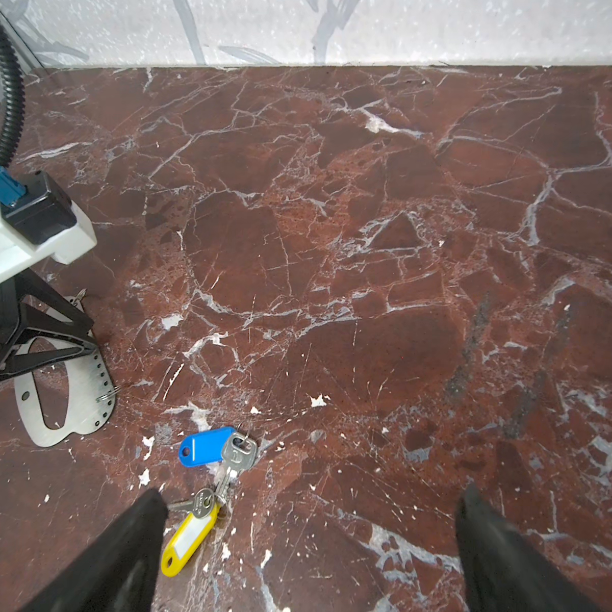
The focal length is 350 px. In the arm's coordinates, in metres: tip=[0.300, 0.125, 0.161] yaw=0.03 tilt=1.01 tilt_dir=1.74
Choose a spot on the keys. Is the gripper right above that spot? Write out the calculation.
Keys: pixel (240, 451)
Spot straight below the gripper: (352, 514)
Error right in the image: about -0.077 m
Error up in the image: about 0.038 m
Image right, in the arm's axes = (cos(yaw), sin(yaw)) = (cos(0.03), sin(0.03)) = (1.000, 0.030)
Image up, in the arm's axes = (-sin(yaw), cos(yaw)) = (-0.030, 1.000)
Move = error right * image right + error up * image up = -0.077 * (1.000, 0.030) + 0.038 * (-0.030, 1.000) = (-0.078, 0.036) m
Target = tip + move = (0.300, 0.125) + (-0.078, 0.036) = (0.222, 0.161) m
Distance to move = sqrt((-0.078)^2 + 0.036^2) = 0.086 m
Lined up (within 0.02 m)? 0.086 >= 0.02, so no
